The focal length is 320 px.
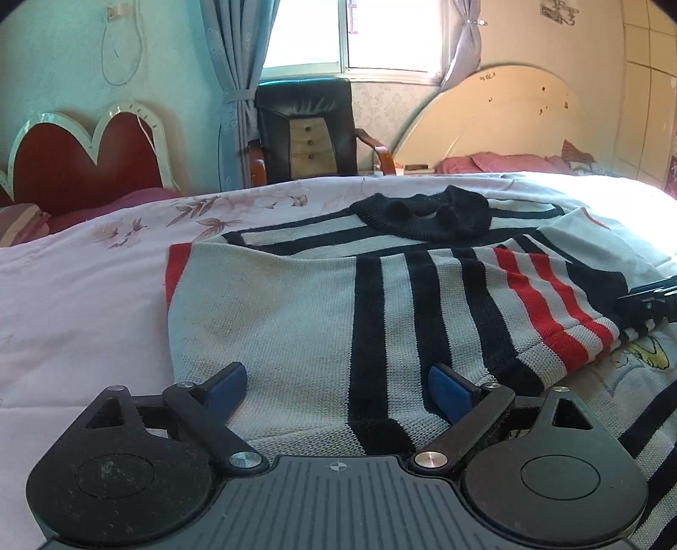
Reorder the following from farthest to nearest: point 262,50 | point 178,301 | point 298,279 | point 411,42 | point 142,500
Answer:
point 411,42
point 262,50
point 298,279
point 178,301
point 142,500

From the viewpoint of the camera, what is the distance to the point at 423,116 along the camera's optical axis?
57.83 inches

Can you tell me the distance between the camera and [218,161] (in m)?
1.344

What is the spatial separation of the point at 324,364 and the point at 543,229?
272 millimetres

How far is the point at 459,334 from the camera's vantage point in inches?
6.97

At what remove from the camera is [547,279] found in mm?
216

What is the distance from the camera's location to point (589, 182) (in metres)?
0.485

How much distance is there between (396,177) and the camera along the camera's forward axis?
1.266 feet

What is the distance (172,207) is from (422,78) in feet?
5.347

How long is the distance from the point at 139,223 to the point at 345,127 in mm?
1271

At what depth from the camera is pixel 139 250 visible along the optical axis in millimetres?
278

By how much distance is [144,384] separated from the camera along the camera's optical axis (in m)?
0.153

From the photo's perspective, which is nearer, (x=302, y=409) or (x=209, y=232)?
(x=302, y=409)

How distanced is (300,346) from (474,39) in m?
1.858

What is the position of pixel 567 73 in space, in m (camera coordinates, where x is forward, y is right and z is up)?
(1.357, 1.597, 1.536)

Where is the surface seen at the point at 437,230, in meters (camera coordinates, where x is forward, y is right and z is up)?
(0.284, 0.093, 0.059)

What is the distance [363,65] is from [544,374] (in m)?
1.702

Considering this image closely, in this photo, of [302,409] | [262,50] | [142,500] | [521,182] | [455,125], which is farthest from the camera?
[455,125]

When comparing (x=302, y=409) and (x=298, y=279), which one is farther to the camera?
(x=298, y=279)

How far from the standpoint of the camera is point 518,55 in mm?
1276

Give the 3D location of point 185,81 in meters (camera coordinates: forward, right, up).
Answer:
(1.129, -0.724, 1.007)

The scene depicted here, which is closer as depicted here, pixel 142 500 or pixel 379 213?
pixel 142 500

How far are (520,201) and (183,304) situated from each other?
0.390 meters
